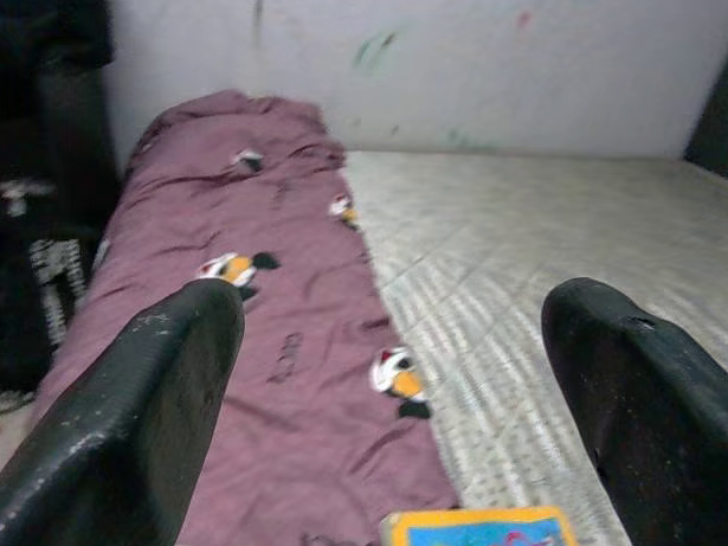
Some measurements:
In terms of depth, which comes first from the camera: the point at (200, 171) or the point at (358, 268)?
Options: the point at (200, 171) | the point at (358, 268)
the point at (358, 268)
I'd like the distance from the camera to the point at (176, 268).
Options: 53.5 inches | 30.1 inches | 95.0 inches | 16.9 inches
30.1 inches
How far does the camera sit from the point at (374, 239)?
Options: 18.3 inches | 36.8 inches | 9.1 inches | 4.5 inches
36.8 inches
